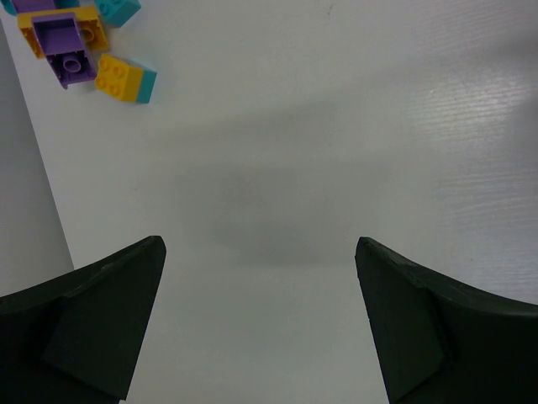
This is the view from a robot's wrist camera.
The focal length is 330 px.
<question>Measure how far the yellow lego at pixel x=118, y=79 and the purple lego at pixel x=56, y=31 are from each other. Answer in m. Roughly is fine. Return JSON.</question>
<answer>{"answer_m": 0.06}</answer>
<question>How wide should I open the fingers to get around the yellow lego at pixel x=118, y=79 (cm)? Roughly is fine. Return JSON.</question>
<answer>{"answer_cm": 4}</answer>
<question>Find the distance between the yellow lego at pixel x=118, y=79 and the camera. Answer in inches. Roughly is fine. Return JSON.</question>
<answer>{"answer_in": 11}</answer>
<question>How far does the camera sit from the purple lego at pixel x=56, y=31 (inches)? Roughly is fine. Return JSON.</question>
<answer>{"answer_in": 10}</answer>
